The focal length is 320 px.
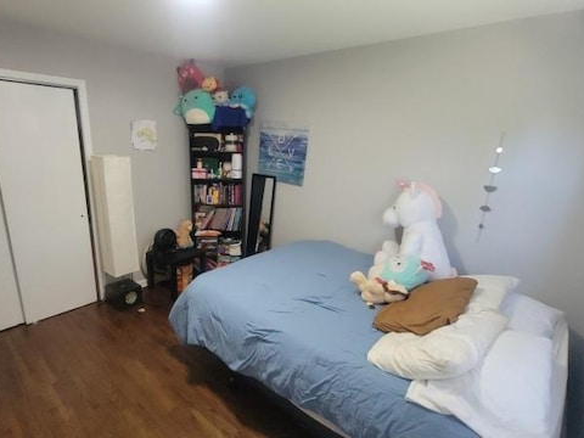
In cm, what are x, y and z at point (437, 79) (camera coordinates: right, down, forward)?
(96, -93, 224)

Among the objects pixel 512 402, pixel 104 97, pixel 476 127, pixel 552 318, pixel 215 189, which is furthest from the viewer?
pixel 215 189

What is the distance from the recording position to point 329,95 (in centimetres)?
277

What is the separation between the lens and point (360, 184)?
8.91 ft

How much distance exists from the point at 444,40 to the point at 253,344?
2.22 metres

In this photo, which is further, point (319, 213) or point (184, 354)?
point (319, 213)

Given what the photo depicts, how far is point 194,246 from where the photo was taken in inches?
129

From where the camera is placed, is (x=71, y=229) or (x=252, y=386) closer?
(x=252, y=386)

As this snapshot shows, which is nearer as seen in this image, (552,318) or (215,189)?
(552,318)

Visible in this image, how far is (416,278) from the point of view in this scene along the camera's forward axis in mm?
1952

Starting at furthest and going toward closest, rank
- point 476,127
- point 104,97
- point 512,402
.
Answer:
1. point 104,97
2. point 476,127
3. point 512,402

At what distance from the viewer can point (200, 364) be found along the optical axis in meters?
2.20

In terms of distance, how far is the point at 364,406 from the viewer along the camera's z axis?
1.33 m

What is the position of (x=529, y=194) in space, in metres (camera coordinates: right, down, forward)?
(1.38, -0.15, 2.01)

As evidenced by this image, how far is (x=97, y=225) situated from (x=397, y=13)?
109 inches

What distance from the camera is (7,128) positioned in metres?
2.13

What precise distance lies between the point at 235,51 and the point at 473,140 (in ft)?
6.51

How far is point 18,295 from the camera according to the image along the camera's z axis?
7.83ft

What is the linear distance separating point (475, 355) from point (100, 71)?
3127 millimetres

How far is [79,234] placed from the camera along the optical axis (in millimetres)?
2661

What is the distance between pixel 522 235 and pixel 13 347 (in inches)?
139

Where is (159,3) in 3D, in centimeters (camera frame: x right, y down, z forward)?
(-73, -118, 170)

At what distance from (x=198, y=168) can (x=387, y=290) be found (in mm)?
2229
